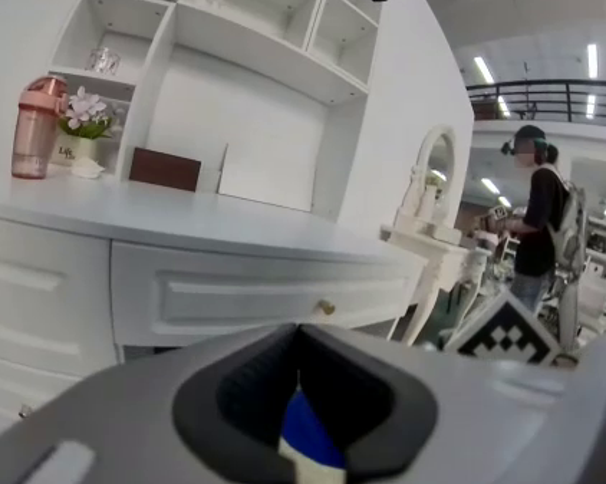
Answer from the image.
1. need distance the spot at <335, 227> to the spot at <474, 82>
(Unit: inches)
approximately 232.1 inches
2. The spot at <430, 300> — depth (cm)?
approximately 103.5 centimetres
